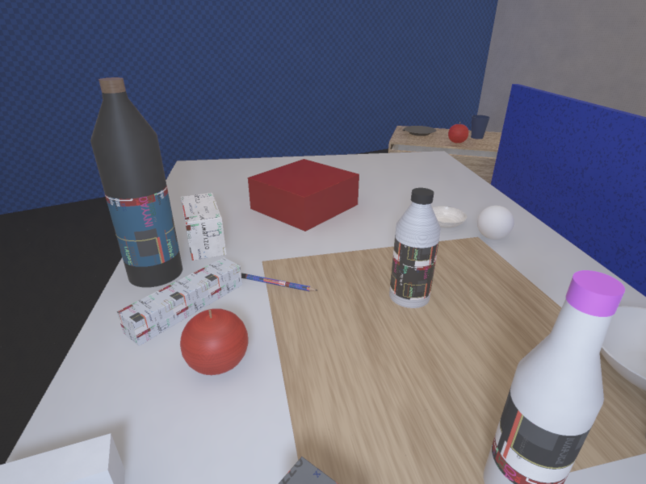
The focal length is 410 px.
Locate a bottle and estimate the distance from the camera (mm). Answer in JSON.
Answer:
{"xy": [135, 189], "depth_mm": 582}

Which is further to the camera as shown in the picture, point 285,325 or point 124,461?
point 285,325

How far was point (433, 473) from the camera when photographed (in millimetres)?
392

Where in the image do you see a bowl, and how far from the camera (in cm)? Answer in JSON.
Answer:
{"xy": [449, 216], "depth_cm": 88.5}

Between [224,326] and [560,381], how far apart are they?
338 millimetres

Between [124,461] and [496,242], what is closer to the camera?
[124,461]

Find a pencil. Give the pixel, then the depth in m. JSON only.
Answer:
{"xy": [278, 282], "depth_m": 0.662}

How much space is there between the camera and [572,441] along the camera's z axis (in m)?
0.304

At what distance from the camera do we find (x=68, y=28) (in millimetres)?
2208

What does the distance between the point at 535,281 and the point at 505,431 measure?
0.405 metres

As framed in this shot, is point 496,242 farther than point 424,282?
Yes

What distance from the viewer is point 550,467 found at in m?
0.320

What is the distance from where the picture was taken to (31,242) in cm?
211.9

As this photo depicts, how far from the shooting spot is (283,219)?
2.841 feet

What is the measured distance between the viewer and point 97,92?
2396 millimetres

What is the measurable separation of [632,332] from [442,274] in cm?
26.8

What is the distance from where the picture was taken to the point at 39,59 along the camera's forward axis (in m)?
2.204

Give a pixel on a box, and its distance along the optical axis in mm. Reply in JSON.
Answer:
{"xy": [304, 193], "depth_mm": 815}

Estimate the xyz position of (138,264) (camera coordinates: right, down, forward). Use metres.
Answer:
(-0.289, 0.035, 0.639)

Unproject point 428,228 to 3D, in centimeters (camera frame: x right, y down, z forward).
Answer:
(14.4, -1.8, 55.8)

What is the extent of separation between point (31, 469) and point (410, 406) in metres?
0.362
